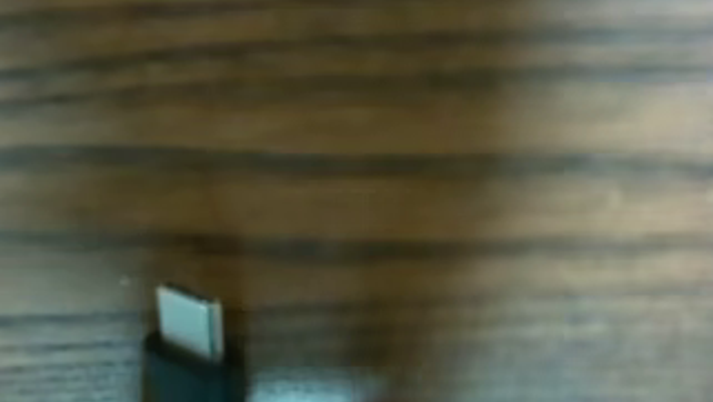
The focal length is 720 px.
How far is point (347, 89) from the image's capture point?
0.074 m

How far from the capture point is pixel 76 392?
0.278ft

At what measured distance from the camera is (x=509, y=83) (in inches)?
2.95

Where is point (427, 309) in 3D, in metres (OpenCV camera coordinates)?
(0.008, 0.013, 0.084)

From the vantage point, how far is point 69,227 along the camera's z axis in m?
0.077

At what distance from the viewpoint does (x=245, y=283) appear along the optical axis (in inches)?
3.18

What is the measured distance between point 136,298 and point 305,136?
2.7 cm

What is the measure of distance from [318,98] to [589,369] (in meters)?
0.046

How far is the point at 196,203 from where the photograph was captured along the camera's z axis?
3.03 inches

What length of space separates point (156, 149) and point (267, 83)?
0.014 m

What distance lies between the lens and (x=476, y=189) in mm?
79

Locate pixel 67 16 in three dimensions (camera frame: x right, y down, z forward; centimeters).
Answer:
(-2.8, -1.8, 6.9)

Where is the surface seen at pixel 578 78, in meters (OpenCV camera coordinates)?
(0.022, -0.012, 0.075)

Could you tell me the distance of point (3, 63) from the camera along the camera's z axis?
0.070 meters

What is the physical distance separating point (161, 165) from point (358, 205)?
22 mm

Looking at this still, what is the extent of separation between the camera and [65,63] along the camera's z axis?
0.232 ft

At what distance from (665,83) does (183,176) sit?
1.95 inches

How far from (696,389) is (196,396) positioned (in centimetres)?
6.0
